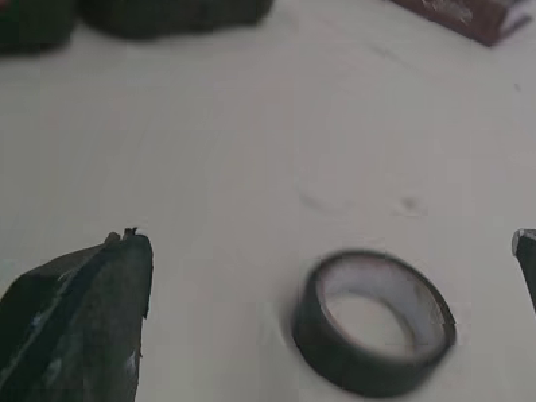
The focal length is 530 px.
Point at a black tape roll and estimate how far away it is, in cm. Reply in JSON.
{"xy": [366, 274], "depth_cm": 18.9}
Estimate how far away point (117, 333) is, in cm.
8.0
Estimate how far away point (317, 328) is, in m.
0.17
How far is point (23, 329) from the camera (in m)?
0.06
